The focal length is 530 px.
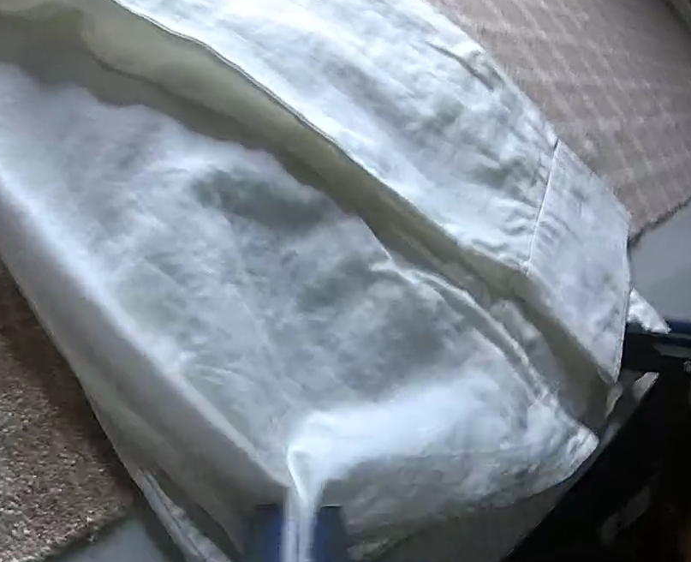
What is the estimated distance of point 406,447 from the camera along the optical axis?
135mm

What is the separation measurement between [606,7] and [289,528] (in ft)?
2.207

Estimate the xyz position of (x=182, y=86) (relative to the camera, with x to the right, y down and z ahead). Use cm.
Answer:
(-5.0, -6.5, 15.7)

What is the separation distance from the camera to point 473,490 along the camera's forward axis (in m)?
0.146

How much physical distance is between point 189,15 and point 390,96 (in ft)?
0.257

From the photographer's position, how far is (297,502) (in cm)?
11.3

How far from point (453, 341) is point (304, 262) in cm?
5.4

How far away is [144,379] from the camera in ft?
0.382

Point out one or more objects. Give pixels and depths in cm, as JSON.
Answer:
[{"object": "white shirt", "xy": [274, 249], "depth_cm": 15.2}]

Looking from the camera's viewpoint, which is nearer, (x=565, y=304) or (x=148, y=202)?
(x=148, y=202)

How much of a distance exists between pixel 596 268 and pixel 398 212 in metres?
0.104

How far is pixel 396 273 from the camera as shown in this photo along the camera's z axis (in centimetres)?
16.4

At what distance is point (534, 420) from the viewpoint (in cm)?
16.8

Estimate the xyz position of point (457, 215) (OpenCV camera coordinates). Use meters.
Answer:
(0.039, -0.024, 0.181)

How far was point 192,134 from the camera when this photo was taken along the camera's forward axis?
0.152 m

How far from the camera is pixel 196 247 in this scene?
0.138 metres

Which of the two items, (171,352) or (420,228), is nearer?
(171,352)
